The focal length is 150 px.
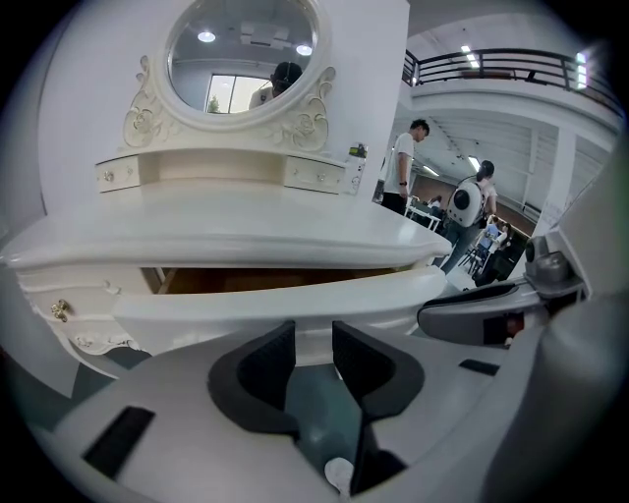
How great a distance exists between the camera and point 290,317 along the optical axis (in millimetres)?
105

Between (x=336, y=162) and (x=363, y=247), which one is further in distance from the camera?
(x=336, y=162)

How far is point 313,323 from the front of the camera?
0.359 ft

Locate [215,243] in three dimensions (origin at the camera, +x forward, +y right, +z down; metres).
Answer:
(0.102, -0.076, -0.007)

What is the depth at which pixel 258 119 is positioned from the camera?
317 mm

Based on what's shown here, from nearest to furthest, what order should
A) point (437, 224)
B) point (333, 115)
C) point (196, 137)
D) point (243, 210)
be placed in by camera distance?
point (243, 210)
point (196, 137)
point (333, 115)
point (437, 224)

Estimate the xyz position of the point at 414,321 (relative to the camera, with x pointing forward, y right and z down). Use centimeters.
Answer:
(12.9, 10.4, 7.2)

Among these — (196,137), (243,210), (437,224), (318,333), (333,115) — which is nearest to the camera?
(318,333)

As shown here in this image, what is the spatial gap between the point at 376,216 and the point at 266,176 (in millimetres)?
327

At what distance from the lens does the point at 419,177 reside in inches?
175.44

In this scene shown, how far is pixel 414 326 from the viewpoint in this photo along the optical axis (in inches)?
5.06

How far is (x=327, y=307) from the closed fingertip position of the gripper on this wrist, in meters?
0.010

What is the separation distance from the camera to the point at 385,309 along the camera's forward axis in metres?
0.121

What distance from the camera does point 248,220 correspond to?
13.7 cm

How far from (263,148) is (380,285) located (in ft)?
1.179

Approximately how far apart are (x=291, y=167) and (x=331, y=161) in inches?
4.11

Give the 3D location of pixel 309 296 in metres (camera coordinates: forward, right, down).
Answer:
(0.117, -0.004, 0.035)

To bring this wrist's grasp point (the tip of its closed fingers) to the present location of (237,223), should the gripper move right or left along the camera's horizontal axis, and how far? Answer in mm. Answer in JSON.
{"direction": "left", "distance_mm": 79}

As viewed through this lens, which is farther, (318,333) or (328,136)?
(328,136)

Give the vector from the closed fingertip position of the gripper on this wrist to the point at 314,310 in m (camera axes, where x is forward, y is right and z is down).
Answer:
(0.001, -0.007, -0.008)

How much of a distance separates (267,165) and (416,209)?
5.490 m

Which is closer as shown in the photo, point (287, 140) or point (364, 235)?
point (364, 235)

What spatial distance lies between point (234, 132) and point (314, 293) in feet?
1.556

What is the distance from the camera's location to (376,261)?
148 millimetres

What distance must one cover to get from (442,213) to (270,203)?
237.75 inches

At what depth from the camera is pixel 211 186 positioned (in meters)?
0.254

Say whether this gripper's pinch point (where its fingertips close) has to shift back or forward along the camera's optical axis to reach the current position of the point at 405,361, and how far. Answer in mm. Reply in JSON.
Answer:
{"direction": "back", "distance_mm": 62}
